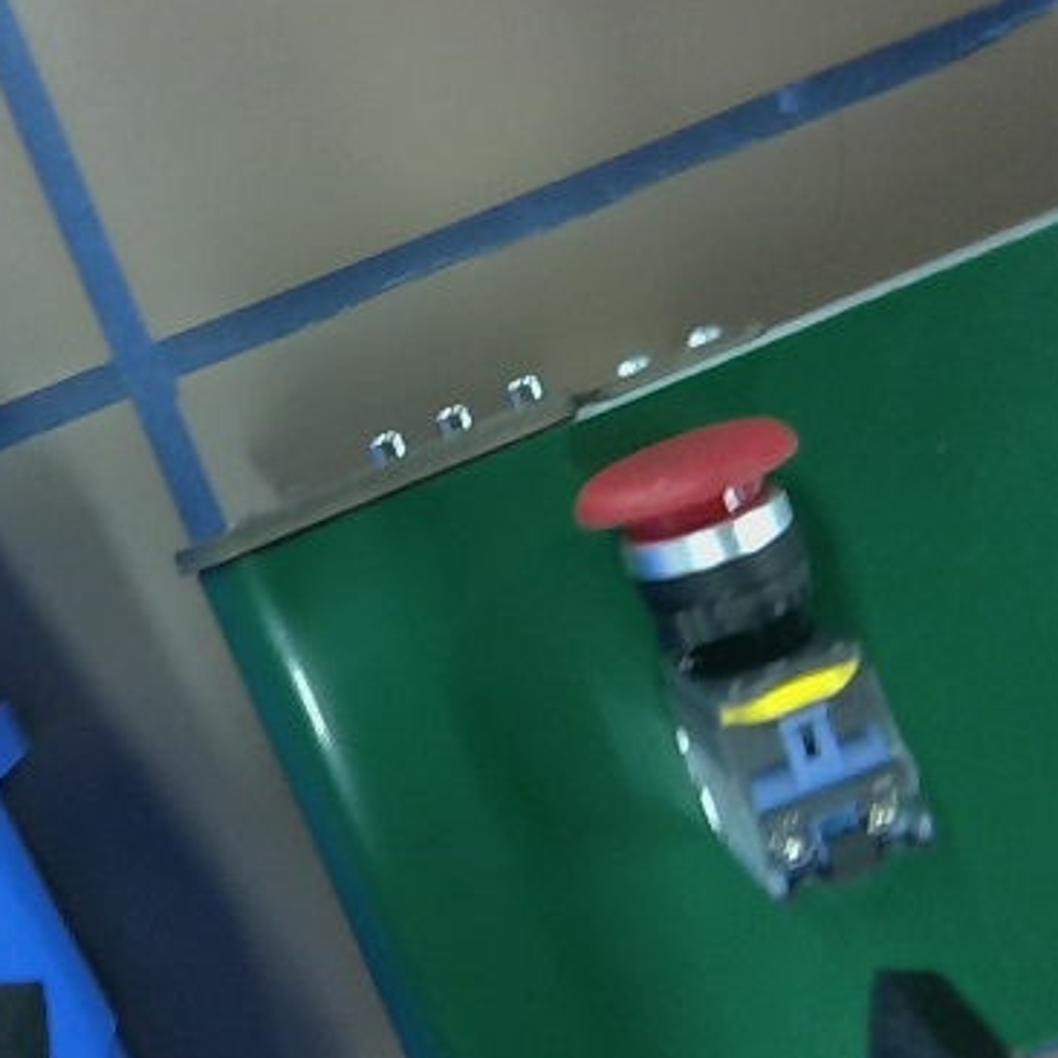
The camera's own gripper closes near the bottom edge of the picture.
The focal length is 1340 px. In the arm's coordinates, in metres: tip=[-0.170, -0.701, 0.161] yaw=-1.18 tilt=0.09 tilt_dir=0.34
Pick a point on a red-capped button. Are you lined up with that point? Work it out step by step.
Red-capped button: at (698, 478)
Spot straight below the gripper: (410, 816)
Error right in the image ≈ 0.051 m
Error up in the image ≈ 0.063 m
Image right, in the arm's axes = (cos(yaw), sin(yaw)) = (cos(-1.18), sin(-1.18)) = (0.381, -0.925)
Image up, in the arm's axes = (-sin(yaw), cos(yaw)) = (0.925, 0.381)
Move = error right × image right + error up × image up = 0.051 × (0.381, -0.925) + 0.063 × (0.925, 0.381) = (0.078, -0.023) m
New position = tip + move = (-0.170, -0.701) + (0.078, -0.023) = (-0.092, -0.724) m
Distance to move = √(0.078² + (-0.023)²) = 0.081 m
Lined up (within 0.02 m)? 0.081 ≥ 0.02, so no
